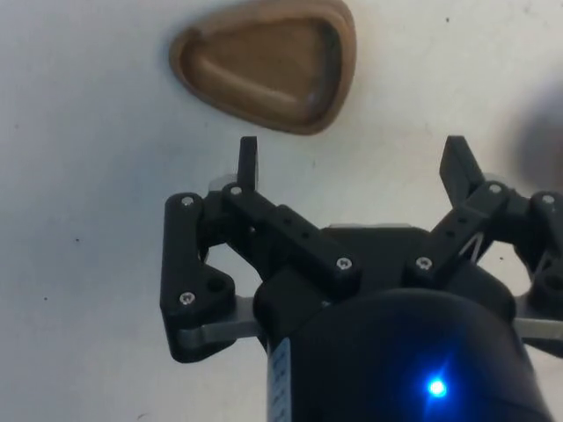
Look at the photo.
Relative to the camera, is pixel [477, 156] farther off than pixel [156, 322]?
no
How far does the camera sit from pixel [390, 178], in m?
From where the picture was taken, pixel [390, 178] is about 0.347m away.
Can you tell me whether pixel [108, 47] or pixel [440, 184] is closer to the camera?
From the camera's viewpoint, the closer of pixel [108, 47] and pixel [440, 184] is pixel [108, 47].
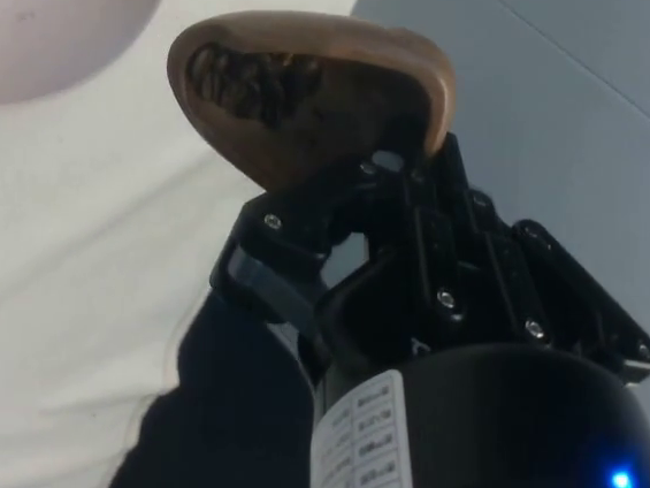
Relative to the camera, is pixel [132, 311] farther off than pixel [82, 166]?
yes
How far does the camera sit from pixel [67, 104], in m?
From where the picture was taken, pixel [67, 104] is about 0.341m away.
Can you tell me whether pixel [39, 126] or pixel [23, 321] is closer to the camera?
From the camera's viewpoint, the closer of pixel [39, 126] and pixel [23, 321] is pixel [39, 126].
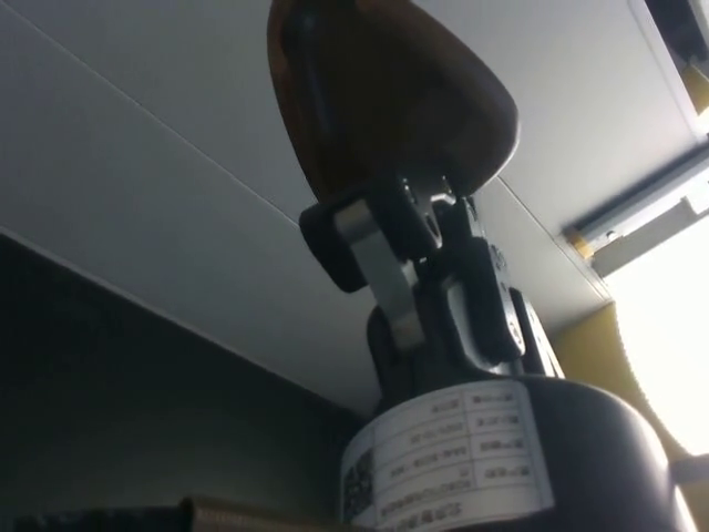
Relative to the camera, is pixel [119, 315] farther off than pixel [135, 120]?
yes
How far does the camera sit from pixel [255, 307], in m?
From where the picture was taken, pixel [255, 307] is about 0.940m away.
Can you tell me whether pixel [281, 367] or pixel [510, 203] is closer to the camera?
From the camera's viewpoint, the closer of pixel [281, 367] and pixel [510, 203] is pixel [510, 203].
